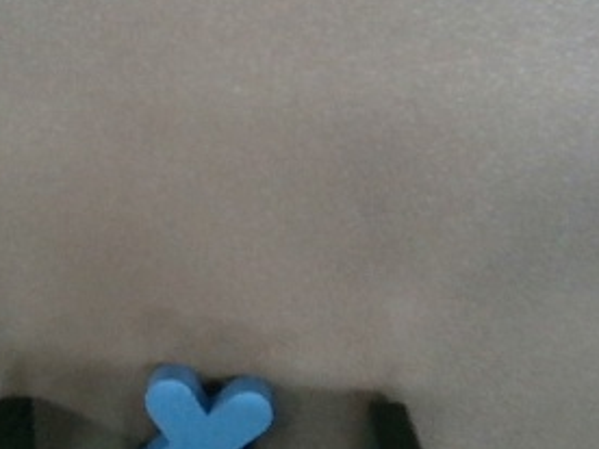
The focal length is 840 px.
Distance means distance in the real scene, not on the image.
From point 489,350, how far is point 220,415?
50 mm

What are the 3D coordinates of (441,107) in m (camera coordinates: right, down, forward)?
(0.024, -0.020, 0.145)

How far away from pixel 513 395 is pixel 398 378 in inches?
0.85

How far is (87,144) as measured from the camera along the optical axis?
14.2 centimetres

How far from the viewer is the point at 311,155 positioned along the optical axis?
0.15 metres

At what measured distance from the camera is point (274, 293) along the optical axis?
0.15 m

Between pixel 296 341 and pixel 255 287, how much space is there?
1.3 cm

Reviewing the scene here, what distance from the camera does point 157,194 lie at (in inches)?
5.71

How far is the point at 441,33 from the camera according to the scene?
0.14 meters

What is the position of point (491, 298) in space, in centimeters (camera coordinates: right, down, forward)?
(3.4, 1.3, 15.4)

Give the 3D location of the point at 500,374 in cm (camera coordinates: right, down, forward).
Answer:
(3.6, 2.7, 15.8)

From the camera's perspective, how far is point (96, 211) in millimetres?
145

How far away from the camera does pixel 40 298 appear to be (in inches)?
5.82

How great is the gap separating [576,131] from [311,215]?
0.05 m

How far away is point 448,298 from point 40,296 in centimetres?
7.2

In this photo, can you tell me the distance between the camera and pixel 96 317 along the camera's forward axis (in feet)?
0.49

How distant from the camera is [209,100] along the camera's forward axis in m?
0.14

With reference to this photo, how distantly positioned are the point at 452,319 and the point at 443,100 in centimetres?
3.9
